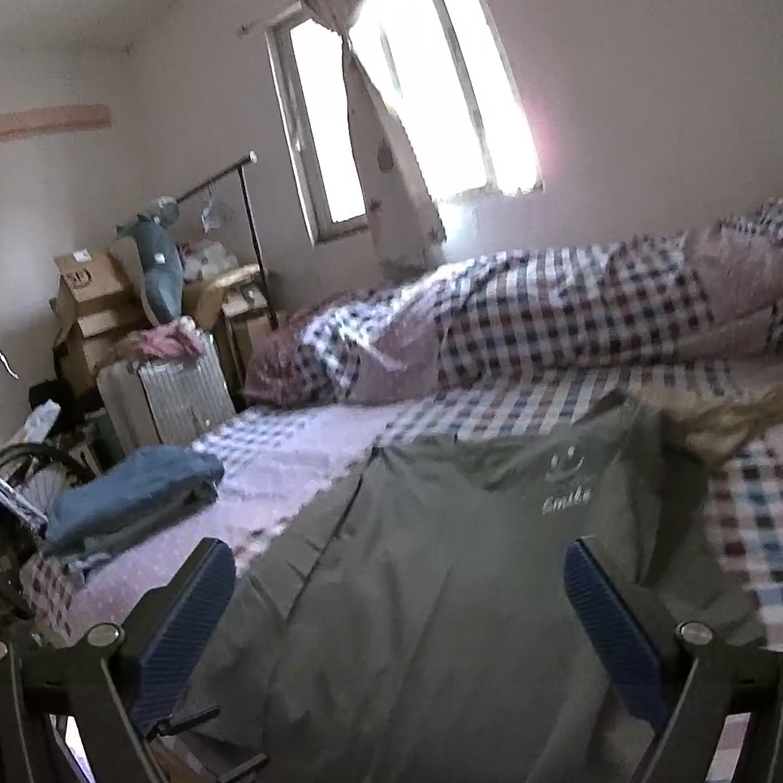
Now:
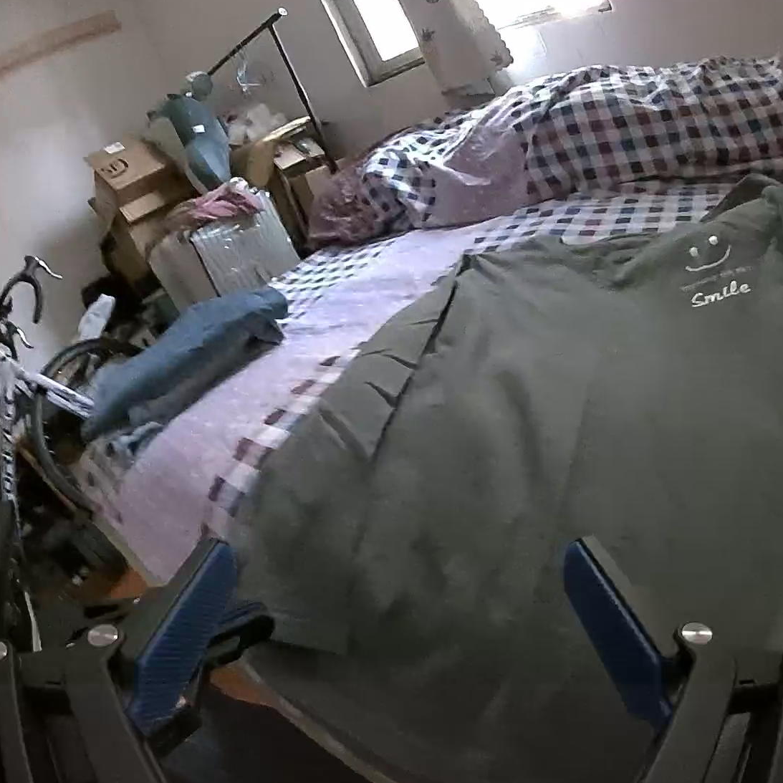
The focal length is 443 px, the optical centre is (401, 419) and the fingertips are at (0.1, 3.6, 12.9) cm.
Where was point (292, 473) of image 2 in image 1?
[228, 623]
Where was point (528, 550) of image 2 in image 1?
[387, 691]
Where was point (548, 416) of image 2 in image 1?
[411, 599]
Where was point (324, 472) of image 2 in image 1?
[251, 625]
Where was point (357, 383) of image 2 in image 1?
[279, 561]
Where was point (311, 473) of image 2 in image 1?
[242, 625]
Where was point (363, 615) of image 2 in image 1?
[278, 723]
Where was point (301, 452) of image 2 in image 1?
[235, 609]
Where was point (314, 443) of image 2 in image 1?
[245, 603]
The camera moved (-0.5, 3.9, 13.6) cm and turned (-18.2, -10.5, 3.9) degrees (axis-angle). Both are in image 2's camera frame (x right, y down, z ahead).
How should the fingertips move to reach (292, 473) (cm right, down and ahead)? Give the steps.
Same point in image 1: (228, 623)
Lens distortion: too large to triangulate
Depth ≈ 33.8 cm
Right of the camera ≈ -8.6 cm
Down from the camera ≈ 4.2 cm
Offset = (right, down, depth) − fingertips = (-8.6, 4.2, 33.8) − (0.1, 3.6, 12.9) = (-8.7, 0.6, 20.9) cm
Would closing now pinch that exact spot? no
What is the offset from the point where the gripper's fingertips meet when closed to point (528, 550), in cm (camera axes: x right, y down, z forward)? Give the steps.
Same point in image 1: (387, 691)
Lens distortion: too large to triangulate
Depth ≈ 22.0 cm
Right of the camera ≈ 6.7 cm
Down from the camera ≈ 6.9 cm
Offset = (right, down, depth) − fingertips = (6.7, 6.9, 22.0) − (0.1, 3.6, 12.9) = (6.6, 3.3, 9.1) cm
Would closing now pinch that exact spot? no
